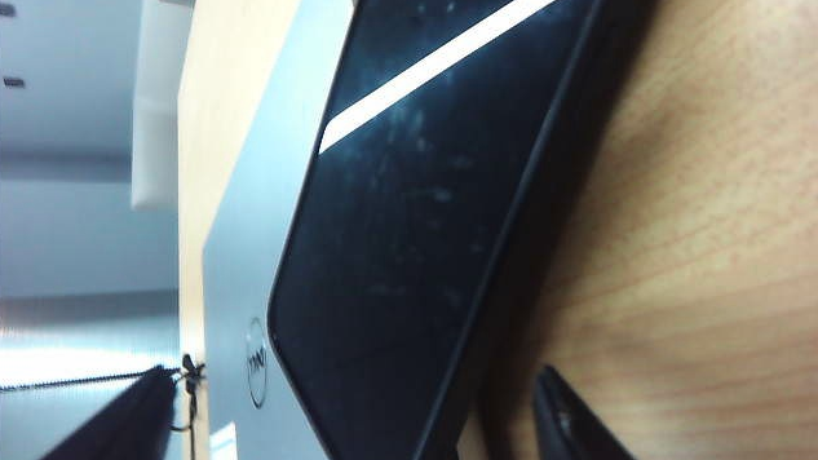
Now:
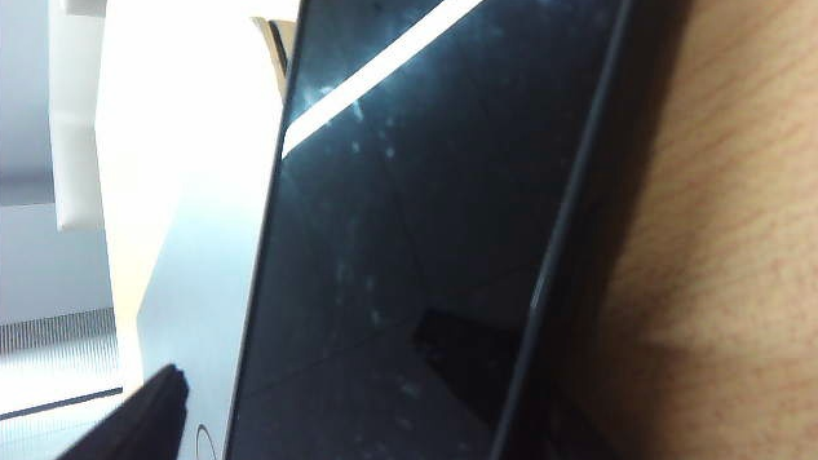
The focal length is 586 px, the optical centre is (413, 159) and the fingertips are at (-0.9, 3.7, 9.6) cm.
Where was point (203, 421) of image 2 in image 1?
[253, 313]
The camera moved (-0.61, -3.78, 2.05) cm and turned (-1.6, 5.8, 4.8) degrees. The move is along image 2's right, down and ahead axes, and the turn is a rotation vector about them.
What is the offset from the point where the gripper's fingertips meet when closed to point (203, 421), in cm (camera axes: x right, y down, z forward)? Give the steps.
In image 1: (253, 313)
Lens distortion: small
With the camera's turn undone = (253, 313) rotated by (1.6, -5.8, -4.8) degrees = (202, 316)
Parallax in y = 316 - 421 = -105 px
Pixels from centre = 316 - 159 = 157 px
Depth = (focal length · move down - pixels from centre · move ahead) / parallax = (586 · (-3.78) - 157 · 2.05) / (-105) = (-2215.08 - 321.85) / (-105) = -2536.93 / (-105) = 24.2 cm
Right of the camera = (x - centre x) · depth / focal length = (203 - 413) · 24.2 / 586 = -8.7 cm
Down from the camera = (y - centre y) · depth / focal length = (421 - 159) · 24.2 / 586 = 10.8 cm
Offset = (right, down, depth) - fingertips = (-8.7, 10.8, 24.2) - (-0.9, 3.7, 9.6) = (-7.8, 7.1, 14.6) cm
Between the fingers? no
